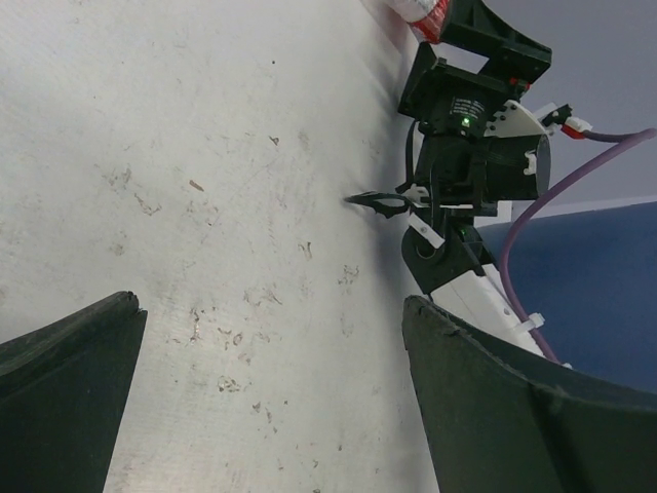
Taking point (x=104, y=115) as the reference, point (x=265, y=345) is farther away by ninety-six millimetres.
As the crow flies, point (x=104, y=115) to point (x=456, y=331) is two hundred twenty-seven millimetres.
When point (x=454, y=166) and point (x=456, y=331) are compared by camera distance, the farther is point (x=454, y=166).
